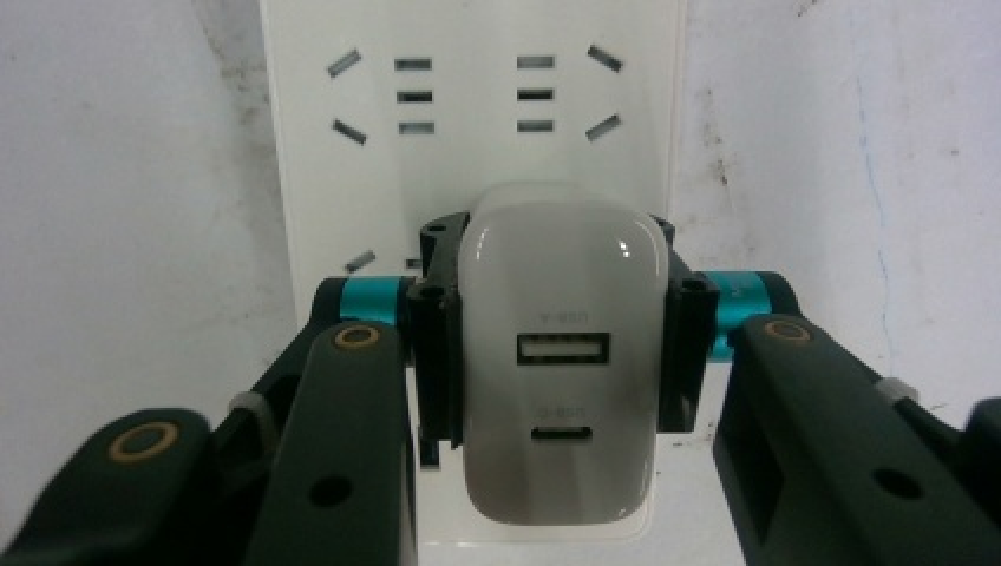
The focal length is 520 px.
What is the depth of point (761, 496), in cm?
6.8
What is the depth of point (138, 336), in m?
0.151
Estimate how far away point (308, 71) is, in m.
0.105
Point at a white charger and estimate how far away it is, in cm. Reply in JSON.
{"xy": [560, 253], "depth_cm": 8.4}
